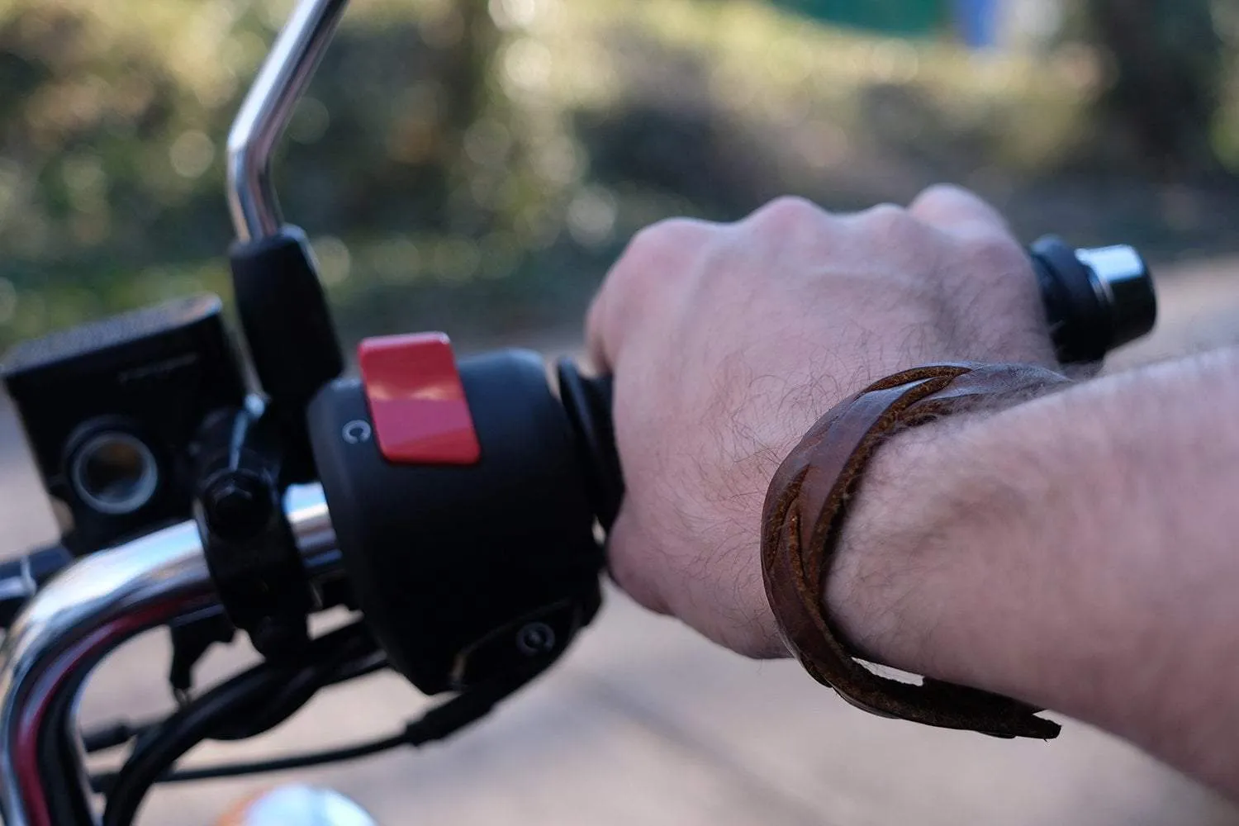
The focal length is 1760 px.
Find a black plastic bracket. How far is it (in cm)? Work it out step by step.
Pixel: (252, 534)
Endpoints: (230, 415), (277, 657)
Size in pixels = √((277 − 230)² + (657 − 415)²) = 247 px
Real size ≈ 5.2 cm
Distance from the camera = focal length × real size / size in pixels = 1760 × 5.2 / 247 = 37.1 cm
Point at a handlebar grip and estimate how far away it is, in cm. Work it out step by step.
Pixel: (1070, 300)
Endpoints: (579, 439), (1149, 280)
Size in pixels = √((1149 − 579)² + (439 − 280)²) = 592 px
Real size ≈ 13.8 cm
Distance from the camera = focal length × real size / size in pixels = 1760 × 13.8 / 592 = 41.0 cm
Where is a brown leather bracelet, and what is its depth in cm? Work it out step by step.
Pixel: (822, 524)
Endpoints: (877, 383), (877, 714)
Size in pixels = 714 − 383 = 331 px
Real size ≈ 6.5 cm
Distance from the camera = focal length × real size / size in pixels = 1760 × 6.5 / 331 = 34.6 cm
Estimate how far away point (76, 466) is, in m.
0.410
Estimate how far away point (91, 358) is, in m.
0.411
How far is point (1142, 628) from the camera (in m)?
0.304
